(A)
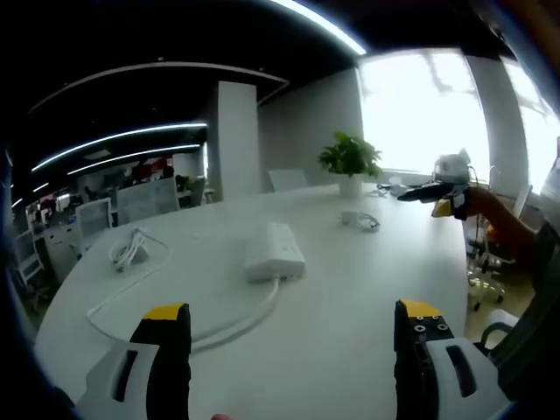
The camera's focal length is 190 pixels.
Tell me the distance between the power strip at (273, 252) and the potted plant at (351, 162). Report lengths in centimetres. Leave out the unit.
86.2
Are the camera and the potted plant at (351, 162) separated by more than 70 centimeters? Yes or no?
yes
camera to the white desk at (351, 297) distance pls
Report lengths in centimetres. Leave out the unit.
18.8
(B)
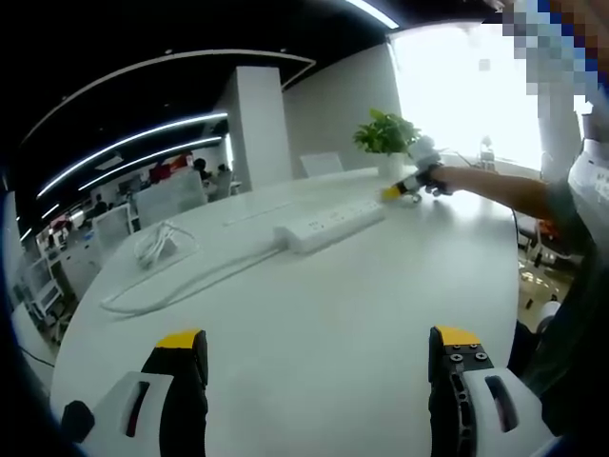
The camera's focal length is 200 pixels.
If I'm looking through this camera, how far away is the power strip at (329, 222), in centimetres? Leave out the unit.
31.7
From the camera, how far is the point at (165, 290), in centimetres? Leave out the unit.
22.8
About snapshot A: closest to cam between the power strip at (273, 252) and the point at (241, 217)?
power strip at (273, 252)
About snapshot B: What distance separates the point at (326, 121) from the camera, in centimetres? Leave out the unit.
273.7
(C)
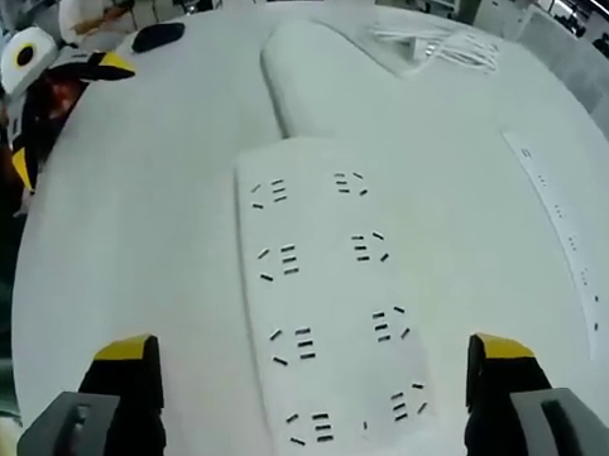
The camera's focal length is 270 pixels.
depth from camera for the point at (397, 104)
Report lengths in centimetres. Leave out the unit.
24.9
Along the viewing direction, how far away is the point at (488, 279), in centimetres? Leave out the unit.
16.6
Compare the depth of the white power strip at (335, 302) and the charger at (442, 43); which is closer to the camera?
white power strip
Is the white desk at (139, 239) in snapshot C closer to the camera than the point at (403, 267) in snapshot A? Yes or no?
yes
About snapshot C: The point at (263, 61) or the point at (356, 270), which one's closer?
point at (356, 270)
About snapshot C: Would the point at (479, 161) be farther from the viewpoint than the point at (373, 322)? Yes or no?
yes
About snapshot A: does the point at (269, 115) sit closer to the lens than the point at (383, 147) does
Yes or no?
no
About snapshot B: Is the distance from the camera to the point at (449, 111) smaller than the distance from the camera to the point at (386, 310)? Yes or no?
no
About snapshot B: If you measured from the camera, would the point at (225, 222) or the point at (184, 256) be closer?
point at (184, 256)
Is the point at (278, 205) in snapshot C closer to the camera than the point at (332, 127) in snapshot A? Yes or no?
yes
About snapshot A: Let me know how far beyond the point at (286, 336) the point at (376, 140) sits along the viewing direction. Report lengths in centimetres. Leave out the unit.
203.8
